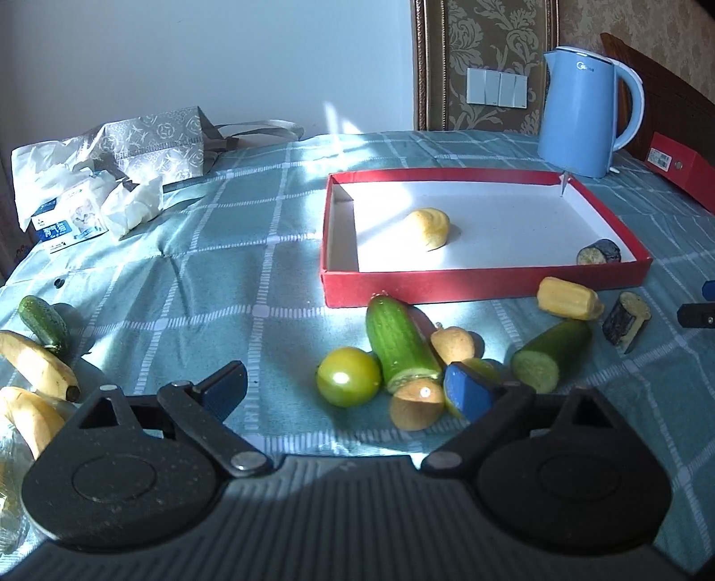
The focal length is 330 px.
Q: What distance is the brown halved fruit @ (417, 404) from the camera at?
A) 0.246 m
B) 0.600 m
C) 0.384 m
D) 0.157 m
A: D
Q: What distance is the green tomato @ (349, 376) from the camera at?
A) 0.168 m
B) 0.091 m
A: A
Q: What distance is pixel (194, 404) from the camera at?
A) 0.149 m
B) 0.080 m
C) 0.024 m
D) 0.044 m
A: B
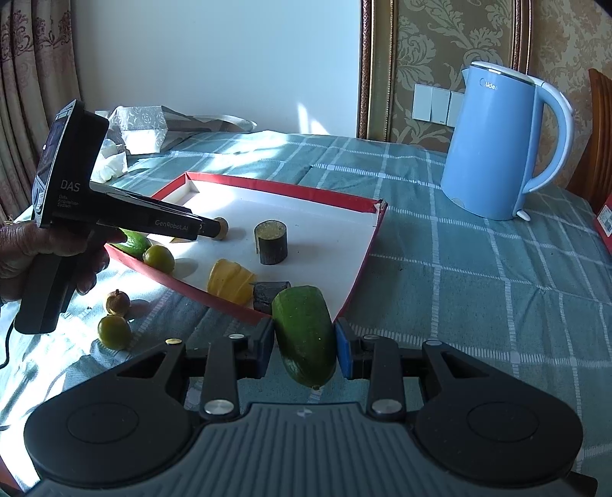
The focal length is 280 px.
Q: What distance is the green cut fruit @ (304, 337) from the camera at?
A) 0.123 m
B) 0.056 m
C) 0.037 m
D) 0.083 m
A: A
Q: What distance is pixel (441, 119) from the camera at?
A) 4.686 m
B) 0.571 m
C) 1.152 m
D) 2.323 m
A: B
Q: What distance is pixel (73, 140) from the camera at?
A) 0.203 m
B) 0.126 m
A: B
